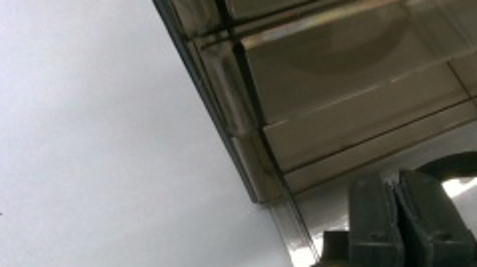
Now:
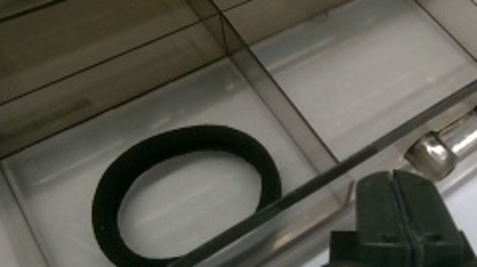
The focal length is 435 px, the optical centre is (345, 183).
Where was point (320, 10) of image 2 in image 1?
out of view
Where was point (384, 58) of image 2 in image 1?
out of view
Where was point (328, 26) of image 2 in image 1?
out of view
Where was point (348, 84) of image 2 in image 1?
out of view
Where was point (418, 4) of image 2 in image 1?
out of view
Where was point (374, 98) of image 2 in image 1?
out of view
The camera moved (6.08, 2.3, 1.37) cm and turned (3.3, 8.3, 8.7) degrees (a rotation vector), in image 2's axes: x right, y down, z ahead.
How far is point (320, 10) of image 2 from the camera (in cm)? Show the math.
Same point in image 1: out of view, so can't triangulate
Depth by eye ≈ 15.7 cm
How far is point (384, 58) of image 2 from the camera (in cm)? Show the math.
Same point in image 1: out of view, so can't triangulate
Depth by eye ≈ 15.2 cm
